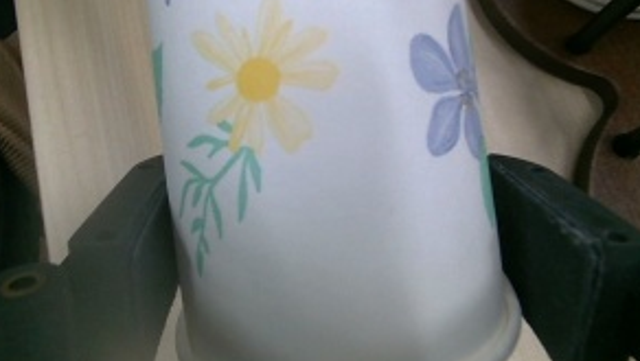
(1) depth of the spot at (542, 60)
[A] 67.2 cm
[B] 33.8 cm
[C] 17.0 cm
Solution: [C]
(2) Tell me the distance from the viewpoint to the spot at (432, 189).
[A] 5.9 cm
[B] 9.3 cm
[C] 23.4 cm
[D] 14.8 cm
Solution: [A]
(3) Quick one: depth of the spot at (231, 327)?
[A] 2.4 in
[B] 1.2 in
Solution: [A]
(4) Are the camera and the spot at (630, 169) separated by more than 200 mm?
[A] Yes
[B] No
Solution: [B]
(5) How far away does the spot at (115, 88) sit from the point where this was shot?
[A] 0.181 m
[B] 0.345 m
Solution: [A]
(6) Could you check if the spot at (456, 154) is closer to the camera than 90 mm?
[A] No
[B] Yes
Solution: [B]
